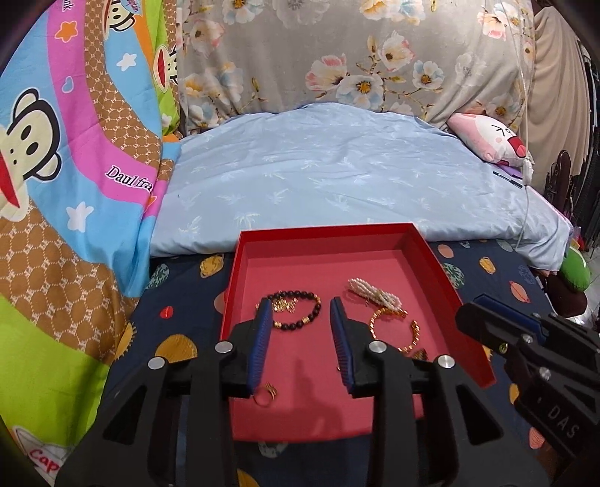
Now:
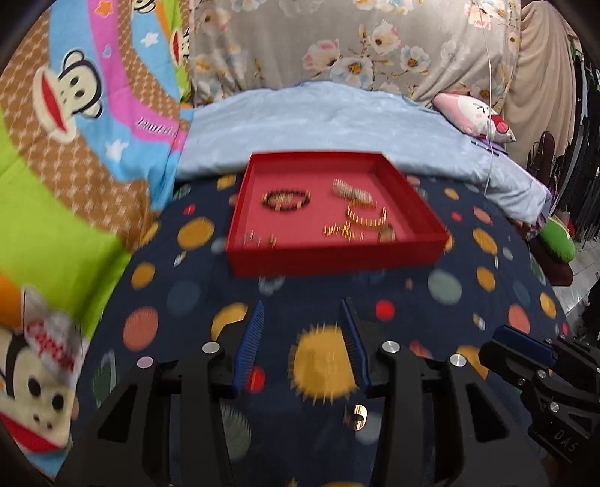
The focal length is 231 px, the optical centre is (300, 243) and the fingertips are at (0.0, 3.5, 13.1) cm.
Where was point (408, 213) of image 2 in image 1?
[445, 323]
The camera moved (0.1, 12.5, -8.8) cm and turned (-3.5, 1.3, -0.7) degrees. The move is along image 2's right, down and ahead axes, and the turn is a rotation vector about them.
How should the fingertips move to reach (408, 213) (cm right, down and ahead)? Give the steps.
In image 1: (445, 323)
Lens distortion: too large to triangulate
Depth by eye ≈ 31.4 cm
Right of the camera ≈ 16.0 cm
Down from the camera ≈ -4.5 cm
Offset = (right, down, depth) − fingertips = (16.0, -4.5, 31.4) − (0.0, 3.5, 13.1) = (16.0, -8.0, 18.3) cm
Would the fingertips close on that exact spot? no
